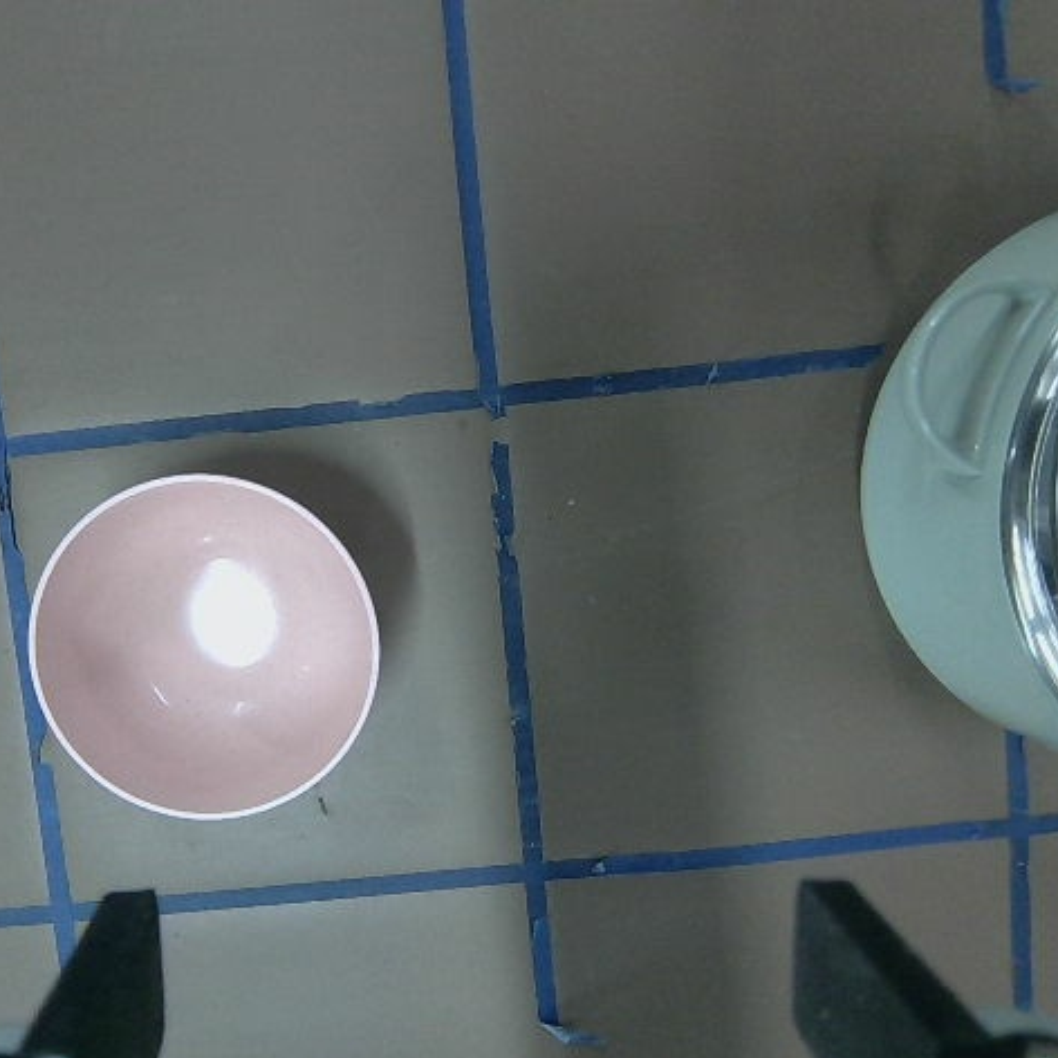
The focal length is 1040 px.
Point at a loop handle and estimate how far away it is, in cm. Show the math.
Location: (956, 382)
Endpoints: (928, 442), (996, 280)
Apparent size = √((996 - 928)² + (442 - 280)²) = 176 px
Real size ≈ 6.5 cm
Depth = focal length × real size / apparent size = 1040 × 6.5 / 176 = 38.4 cm
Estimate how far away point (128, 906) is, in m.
0.14
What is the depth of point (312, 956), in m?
0.53
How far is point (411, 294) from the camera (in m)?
0.49
